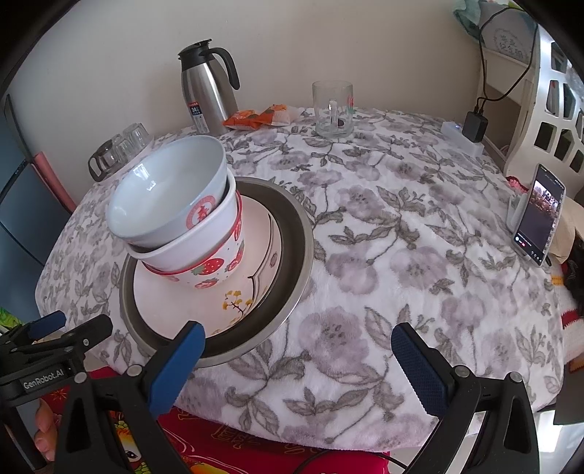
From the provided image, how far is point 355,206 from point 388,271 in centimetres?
10.8

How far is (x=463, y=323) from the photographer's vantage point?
0.19 meters

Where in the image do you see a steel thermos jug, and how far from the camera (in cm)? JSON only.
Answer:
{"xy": [207, 95], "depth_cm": 40.6}

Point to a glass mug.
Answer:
(332,109)

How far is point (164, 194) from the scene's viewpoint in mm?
173

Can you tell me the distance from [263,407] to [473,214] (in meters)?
0.38

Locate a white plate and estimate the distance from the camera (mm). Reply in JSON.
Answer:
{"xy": [153, 291], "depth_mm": 208}

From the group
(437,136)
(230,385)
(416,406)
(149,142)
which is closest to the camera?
(416,406)

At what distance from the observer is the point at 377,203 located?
29.7 cm

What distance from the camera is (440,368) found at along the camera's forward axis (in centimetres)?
6.4

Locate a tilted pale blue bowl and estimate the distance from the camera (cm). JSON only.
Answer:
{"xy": [164, 190], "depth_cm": 17.6}

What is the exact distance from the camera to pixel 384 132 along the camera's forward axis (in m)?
0.41

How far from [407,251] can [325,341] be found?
0.15 meters

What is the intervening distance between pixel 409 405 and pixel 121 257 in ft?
1.56

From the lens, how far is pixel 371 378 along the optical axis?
183mm

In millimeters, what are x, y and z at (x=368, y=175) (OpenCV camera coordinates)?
(117, -132, 332)

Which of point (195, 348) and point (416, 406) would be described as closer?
point (195, 348)

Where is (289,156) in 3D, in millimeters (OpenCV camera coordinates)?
(-13, -186, 387)

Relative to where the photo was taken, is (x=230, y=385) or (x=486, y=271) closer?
(x=230, y=385)

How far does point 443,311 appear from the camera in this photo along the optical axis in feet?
0.67

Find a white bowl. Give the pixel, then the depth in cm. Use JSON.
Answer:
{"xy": [197, 240], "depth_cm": 14.7}

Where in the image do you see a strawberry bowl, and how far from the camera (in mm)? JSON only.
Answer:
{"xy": [215, 269], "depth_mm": 185}

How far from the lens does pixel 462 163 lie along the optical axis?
33.3 cm
